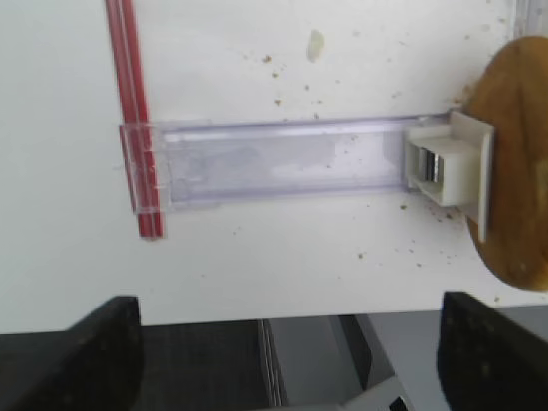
Looking at this frame, should the TCP go left to align with the red strip? Answer yes or no.
yes
Forward gap along the gripper's pointing direction between gripper tips and the red strip? Answer in a sentence.
Counting only the direction the gripper points, the red strip is ahead of the jaw tips by 10.8 cm.
What is the up/down distance the TCP must travel in the tool frame to align with the red strip? Answer in a sentence.
To line the gripper up with the red strip in its own frame, it must move 7.1 cm up.
